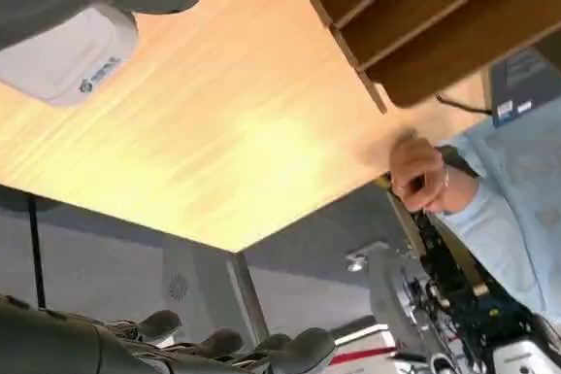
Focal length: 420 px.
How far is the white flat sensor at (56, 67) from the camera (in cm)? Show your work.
Real span ≈ 8.8 cm
Opposite edges: (14, 89), (136, 29)
Span in the image = √((136 - 14)² + (89 - 29)²) = 136 px
Distance from the camera = focal length · real span / span in the image = 420 · 8.8 / 136 = 27.2 cm
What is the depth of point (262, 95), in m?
0.385
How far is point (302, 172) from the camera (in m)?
0.539
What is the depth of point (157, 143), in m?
0.402
